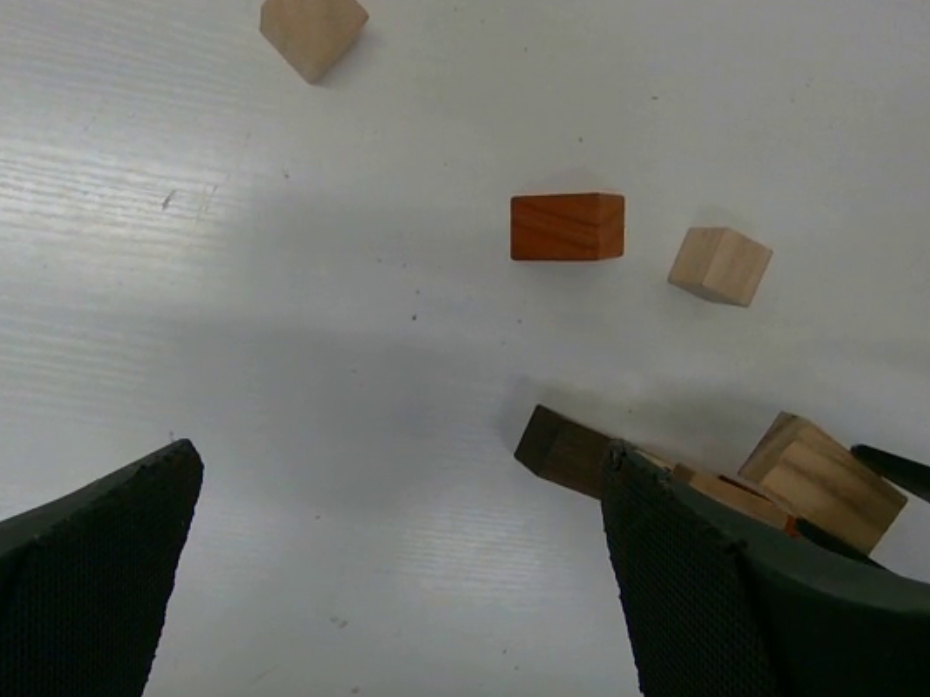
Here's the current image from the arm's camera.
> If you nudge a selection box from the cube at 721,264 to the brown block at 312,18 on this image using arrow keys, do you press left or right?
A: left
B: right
A
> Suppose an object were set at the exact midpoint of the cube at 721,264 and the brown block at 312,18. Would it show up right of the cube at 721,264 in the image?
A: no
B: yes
A
